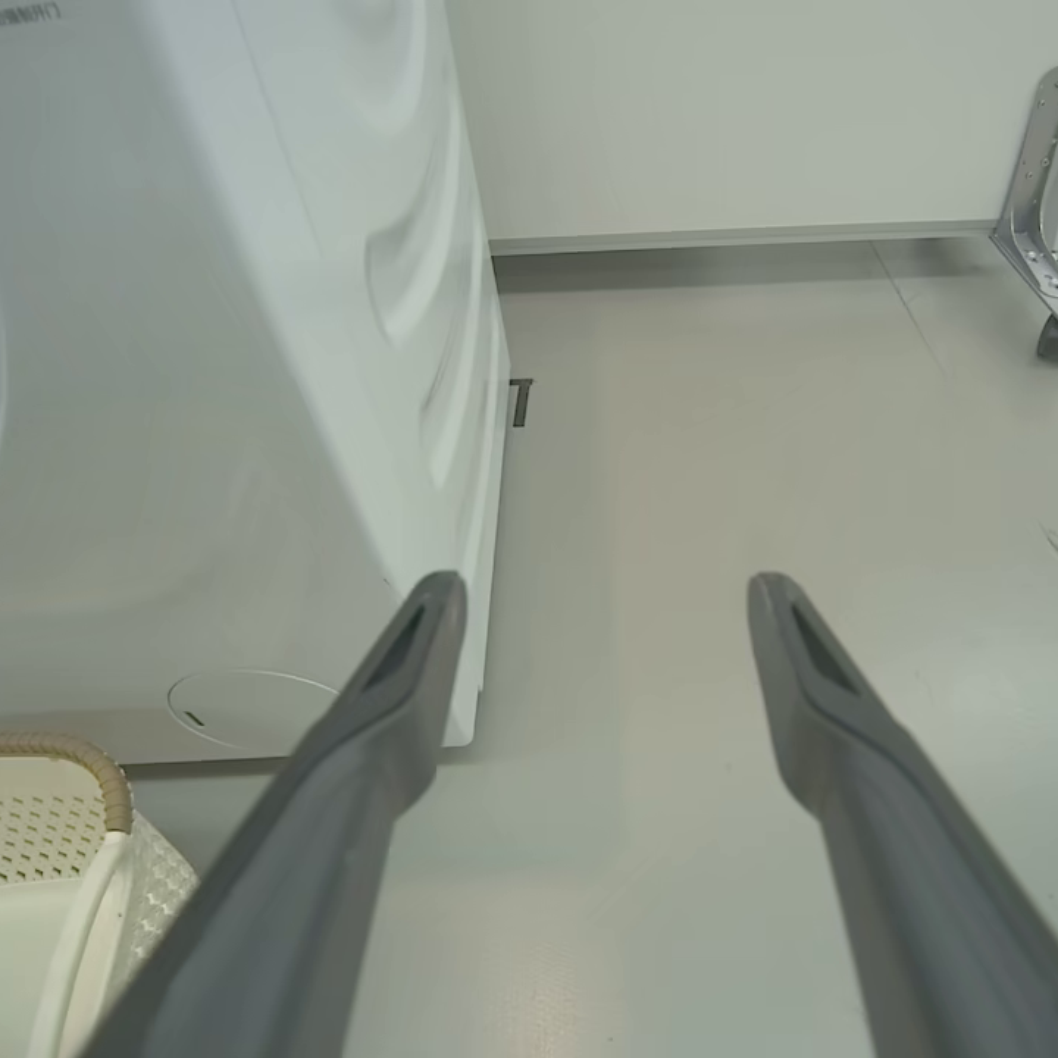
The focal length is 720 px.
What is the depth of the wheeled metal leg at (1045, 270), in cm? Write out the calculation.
True size ≈ 24.1 cm
Edge pixels: (1030, 113), (1054, 360)
Size in the image = √((1054 − 1030)² + (360 − 113)²) = 248 px
Distance from the camera = focal length × true size / size in the image = 720 × 24.1 / 248 = 70.0 cm
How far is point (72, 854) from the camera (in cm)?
39.1
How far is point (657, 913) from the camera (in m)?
0.40
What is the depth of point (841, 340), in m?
0.76
